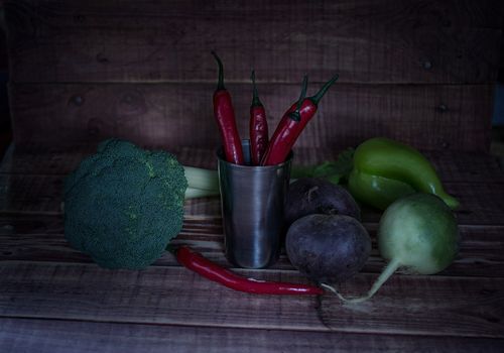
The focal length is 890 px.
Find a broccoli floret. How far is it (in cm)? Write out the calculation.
Location: (124, 205)
Endpoints: (91, 256), (159, 150)
Apparent span = sqrt((159 - 91)^2 + (256 - 150)^2) = 126 px
Real span ≈ 11.6 cm
Depth = focal length * real span / apparent span = 890 * 11.6 / 126 = 81.9 cm
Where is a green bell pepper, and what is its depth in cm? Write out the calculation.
Location: (392, 173)
Endpoints: (353, 165), (458, 201)
Apparent span = sqrt((458 - 353)^2 + (201 - 165)^2) = 111 px
Real span ≈ 11.7 cm
Depth = focal length * real span / apparent span = 890 * 11.7 / 111 = 93.8 cm
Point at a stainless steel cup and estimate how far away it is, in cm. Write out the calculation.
Location: (252, 209)
Endpoints: (248, 140), (254, 267)
Apparent span = sqrt((254 - 248)^2 + (267 - 140)^2) = 127 px
Real span ≈ 11.7 cm
Depth = focal length * real span / apparent span = 890 * 11.7 / 127 = 82.0 cm
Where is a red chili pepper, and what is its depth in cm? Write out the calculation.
Location: (237, 279)
Endpoints: (176, 258), (322, 293)
Apparent span = sqrt((322 - 176)^2 + (293 - 258)^2) = 150 px
Real span ≈ 13.6 cm
Depth = focal length * real span / apparent span = 890 * 13.6 / 150 = 80.7 cm
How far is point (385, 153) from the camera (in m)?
0.940
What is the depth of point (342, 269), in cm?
79.4
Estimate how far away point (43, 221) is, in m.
0.936
